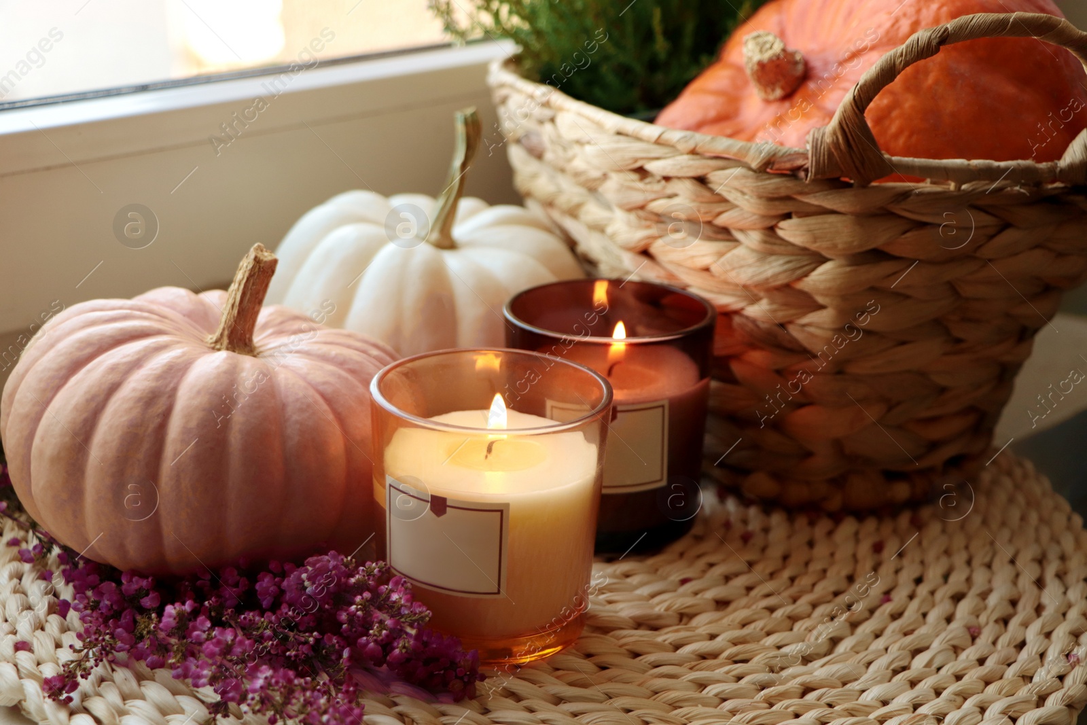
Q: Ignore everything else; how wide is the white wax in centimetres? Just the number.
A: 7.3
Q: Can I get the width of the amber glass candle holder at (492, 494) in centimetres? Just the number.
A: 7.2
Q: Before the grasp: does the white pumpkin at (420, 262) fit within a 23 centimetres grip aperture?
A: yes
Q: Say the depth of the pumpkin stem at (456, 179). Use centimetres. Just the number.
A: 61.5
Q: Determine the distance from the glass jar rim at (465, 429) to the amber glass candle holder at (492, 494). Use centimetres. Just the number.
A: 2.3
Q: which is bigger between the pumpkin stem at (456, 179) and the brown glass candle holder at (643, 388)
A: brown glass candle holder
